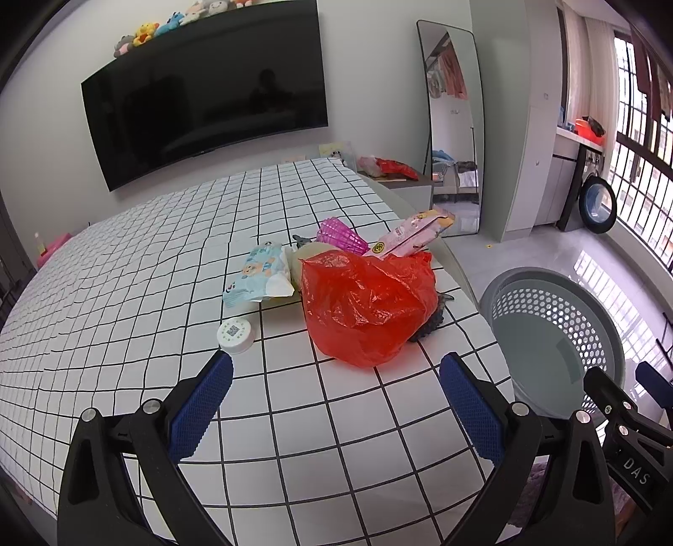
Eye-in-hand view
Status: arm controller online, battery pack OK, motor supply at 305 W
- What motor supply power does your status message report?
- 305 W
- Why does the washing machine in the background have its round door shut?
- It doesn't; the door is open.
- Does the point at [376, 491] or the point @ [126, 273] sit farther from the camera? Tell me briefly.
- The point @ [126, 273] is more distant.
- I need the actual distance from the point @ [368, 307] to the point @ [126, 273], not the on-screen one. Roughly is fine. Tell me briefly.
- That's roughly 431 millimeters.
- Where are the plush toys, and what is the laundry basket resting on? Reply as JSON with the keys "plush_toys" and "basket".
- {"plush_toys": "on top of the TV", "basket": "on the floor next to the table"}
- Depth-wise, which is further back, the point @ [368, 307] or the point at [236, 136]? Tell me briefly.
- I'd go with the point at [236, 136].
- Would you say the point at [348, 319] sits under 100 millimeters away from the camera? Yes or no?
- no
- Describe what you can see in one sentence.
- A white table surface with a black grid pattern holds a pile of items including a crumpled red plastic bag, in a room with a wall-mounted TV, a tall mirror and a grey basket on the floor.
